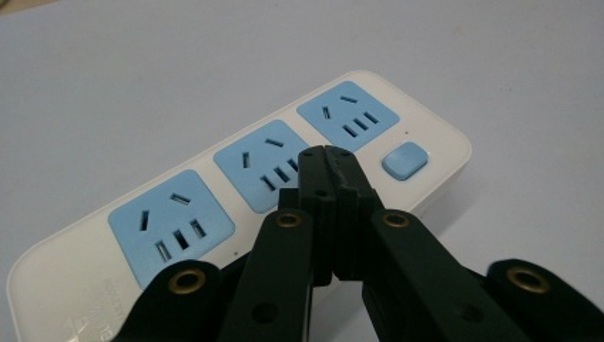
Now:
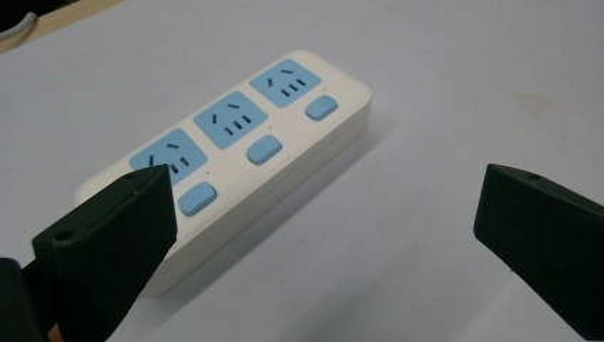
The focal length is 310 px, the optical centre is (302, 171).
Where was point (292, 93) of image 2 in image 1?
[360, 132]
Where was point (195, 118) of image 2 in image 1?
[217, 156]
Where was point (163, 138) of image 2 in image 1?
[165, 184]
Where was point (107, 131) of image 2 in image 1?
[81, 152]
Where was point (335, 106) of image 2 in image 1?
[425, 160]
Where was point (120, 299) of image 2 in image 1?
on the gripper
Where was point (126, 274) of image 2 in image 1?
on the gripper
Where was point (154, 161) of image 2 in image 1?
[149, 221]
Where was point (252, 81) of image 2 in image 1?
[301, 108]
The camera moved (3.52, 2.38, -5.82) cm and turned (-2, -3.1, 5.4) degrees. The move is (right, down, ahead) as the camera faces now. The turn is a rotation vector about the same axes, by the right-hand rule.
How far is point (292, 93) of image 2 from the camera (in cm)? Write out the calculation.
In image 1: (360, 132)
Lens distortion: small
Corrected for the turn = (360, 132) rotated by (2, 3.1, -5.4) degrees = (373, 114)
Parallax in x = 373 - 292 = 81 px
Pixels from centre = 373 - 302 = 71 px
Depth = (focal length * move right - pixels from centre * move ahead) / parallax = (310 * 3.52 - 71 * (-5.82)) / 81 = (1091.2 - (-413.22)) / 81 = 1504.42 / 81 = 18.6 cm
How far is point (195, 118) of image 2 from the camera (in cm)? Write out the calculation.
In image 1: (217, 156)
Lens distortion: small
Corrected for the turn = (217, 156) rotated by (2, 3.1, -5.4) degrees = (233, 153)
Parallax in x = 233 - 195 = 38 px
Pixels from centre = 233 - 302 = -69 px
Depth = (focal length * move right - pixels from centre * move ahead) / parallax = (310 * 3.52 - (-69) * (-5.82)) / 38 = (1091.2 - 401.58) / 38 = 689.62 / 38 = 18.1 cm
